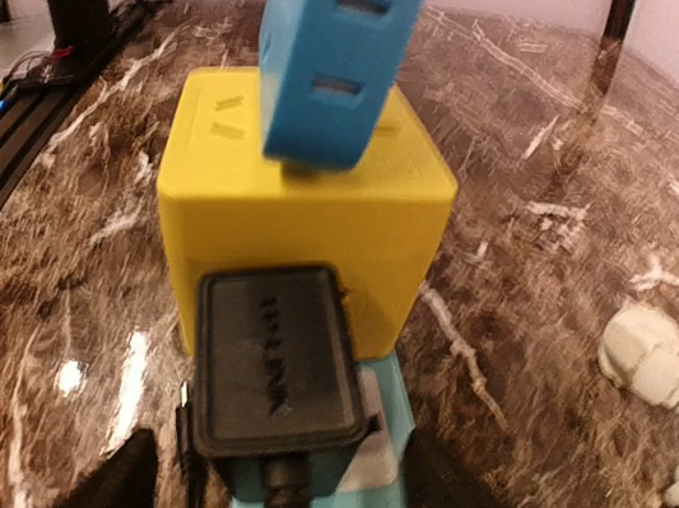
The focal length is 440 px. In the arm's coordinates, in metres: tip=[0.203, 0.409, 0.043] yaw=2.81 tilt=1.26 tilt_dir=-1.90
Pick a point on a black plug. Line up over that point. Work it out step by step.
Black plug: at (274, 363)
Where the gripper would land: (282, 452)
Error right in the image ≈ -0.002 m
Error up in the image ≈ 0.003 m
Image right, in the arm's axes = (cos(yaw), sin(yaw)) = (cos(2.81), sin(2.81)) = (-0.946, 0.326)
Image up, in the arm's axes = (-sin(yaw), cos(yaw)) = (-0.326, -0.946)
Move = error right × image right + error up × image up = -0.002 × (-0.946, 0.326) + 0.003 × (-0.326, -0.946) = (0.001, -0.003) m
Target = tip + move = (0.203, 0.409) + (0.001, -0.003) = (0.204, 0.406) m
Length of the move = √(0.001² + (-0.003)²) = 0.003 m
Lined up before moving (within 0.02 m)? 0.003 < 0.02, so yes
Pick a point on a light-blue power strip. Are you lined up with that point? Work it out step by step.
Light-blue power strip: at (376, 503)
Where the gripper would land: (282, 452)
Error right in the image ≈ 0.027 m
Error up in the image ≈ -0.008 m
Image right, in the arm's axes = (cos(yaw), sin(yaw)) = (cos(2.81), sin(2.81)) = (-0.946, 0.326)
Image up, in the arm's axes = (-sin(yaw), cos(yaw)) = (-0.326, -0.946)
Move = error right × image right + error up × image up = 0.027 × (-0.946, 0.326) + (-0.008) × (-0.326, -0.946) = (-0.023, 0.016) m
Target = tip + move = (0.203, 0.409) + (-0.023, 0.016) = (0.180, 0.425) m
Length of the move = √((-0.023)² + 0.016²) = 0.028 m
Lined up (within 0.02 m)? 0.028 ≥ 0.02, so no
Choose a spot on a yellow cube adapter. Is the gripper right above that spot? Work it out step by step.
Yellow cube adapter: at (306, 210)
Where the gripper would land: (282, 452)
Error right in the image ≈ 0.004 m
Error up in the image ≈ 0.026 m
Image right, in the arm's axes = (cos(yaw), sin(yaw)) = (cos(2.81), sin(2.81)) = (-0.946, 0.326)
Image up, in the arm's axes = (-sin(yaw), cos(yaw)) = (-0.326, -0.946)
Move = error right × image right + error up × image up = 0.004 × (-0.946, 0.326) + 0.026 × (-0.326, -0.946) = (-0.012, -0.023) m
Target = tip + move = (0.203, 0.409) + (-0.012, -0.023) = (0.191, 0.386) m
Length of the move = √((-0.012)² + (-0.023)²) = 0.026 m
Lined up (within 0.02 m)? 0.026 ≥ 0.02, so no
